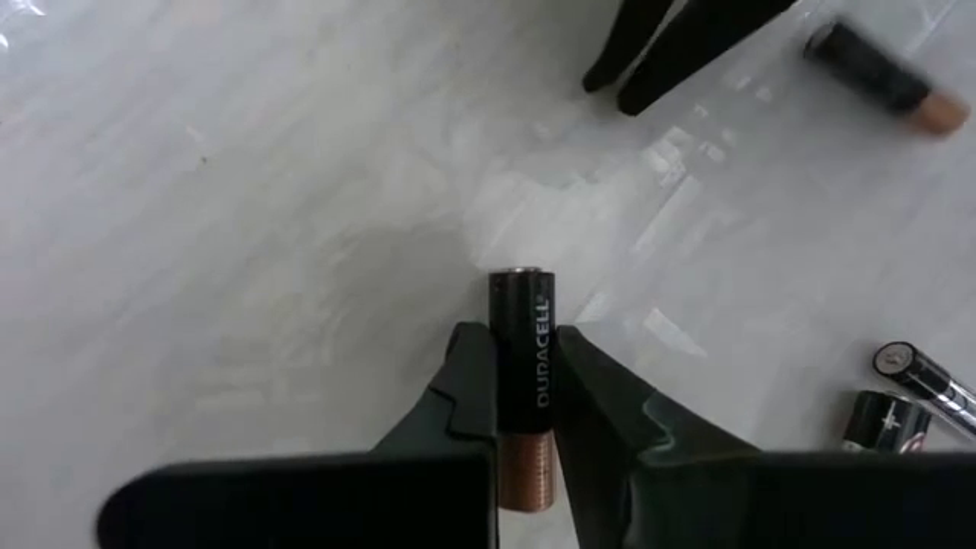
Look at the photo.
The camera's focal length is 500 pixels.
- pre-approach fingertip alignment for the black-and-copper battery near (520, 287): Left 0.4 centimetres, then up 1.9 centimetres
